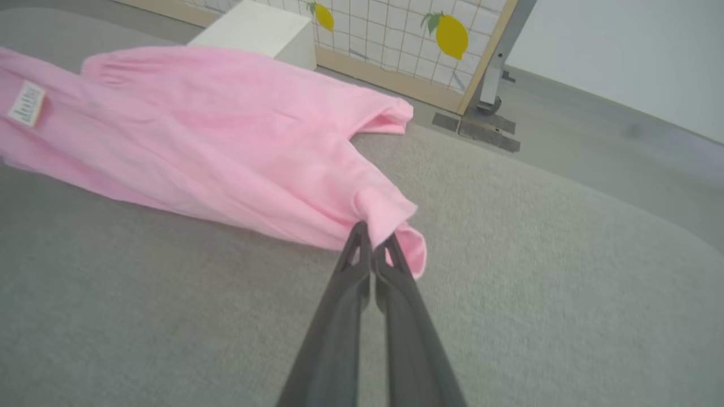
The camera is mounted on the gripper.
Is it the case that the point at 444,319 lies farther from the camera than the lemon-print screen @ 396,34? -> No
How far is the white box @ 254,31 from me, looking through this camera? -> 70.4 cm
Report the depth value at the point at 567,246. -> 23.9 cm
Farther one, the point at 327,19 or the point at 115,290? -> The point at 327,19
